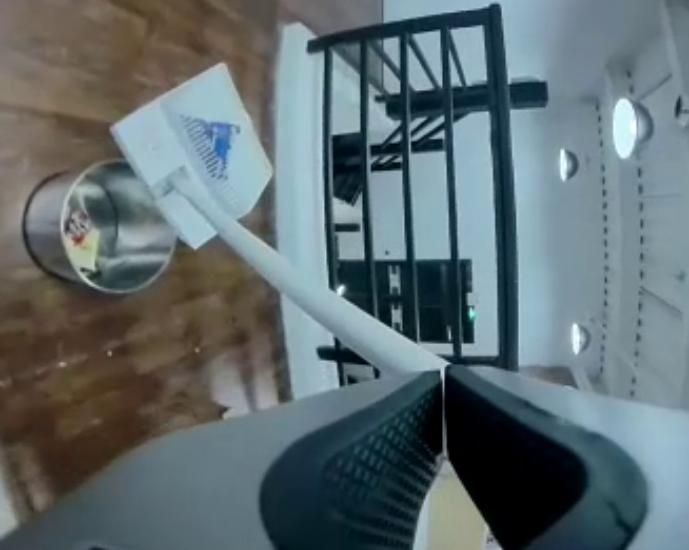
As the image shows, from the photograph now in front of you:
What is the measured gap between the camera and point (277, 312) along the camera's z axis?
1457mm

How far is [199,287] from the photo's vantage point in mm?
1101

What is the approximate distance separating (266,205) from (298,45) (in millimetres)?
738

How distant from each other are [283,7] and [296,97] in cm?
44.1

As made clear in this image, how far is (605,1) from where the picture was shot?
4.473ft

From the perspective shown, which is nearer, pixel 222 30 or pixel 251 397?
pixel 222 30

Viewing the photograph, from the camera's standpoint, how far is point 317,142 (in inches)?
53.73

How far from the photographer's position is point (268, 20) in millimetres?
1120

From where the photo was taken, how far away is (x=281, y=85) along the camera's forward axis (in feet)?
4.190

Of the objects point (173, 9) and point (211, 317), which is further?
point (211, 317)

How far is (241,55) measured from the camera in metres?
1.063

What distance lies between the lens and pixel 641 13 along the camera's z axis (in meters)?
1.311

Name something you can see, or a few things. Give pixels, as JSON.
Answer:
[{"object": "thin shaft", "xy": [302, 289]}, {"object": "dustpan", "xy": [199, 150]}]

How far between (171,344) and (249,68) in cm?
100.5

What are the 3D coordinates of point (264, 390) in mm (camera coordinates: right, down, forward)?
(-344, 486, 1398)

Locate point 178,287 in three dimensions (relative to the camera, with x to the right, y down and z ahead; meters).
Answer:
(-0.523, 0.053, 1.028)

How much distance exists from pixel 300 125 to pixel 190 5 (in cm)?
64.4
